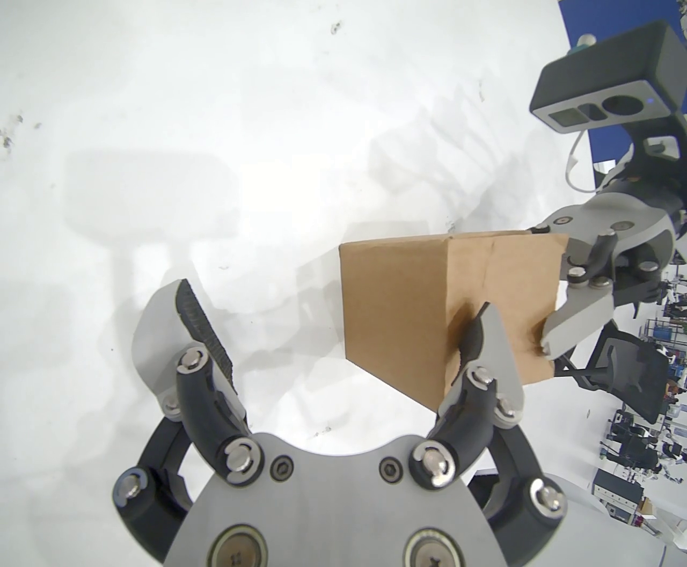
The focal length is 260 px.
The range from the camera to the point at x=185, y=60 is 113 millimeters.
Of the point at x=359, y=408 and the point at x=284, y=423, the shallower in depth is the point at x=284, y=423.
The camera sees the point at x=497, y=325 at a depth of 104 millimeters.
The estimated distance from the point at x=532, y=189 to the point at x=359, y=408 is 326 millimeters.
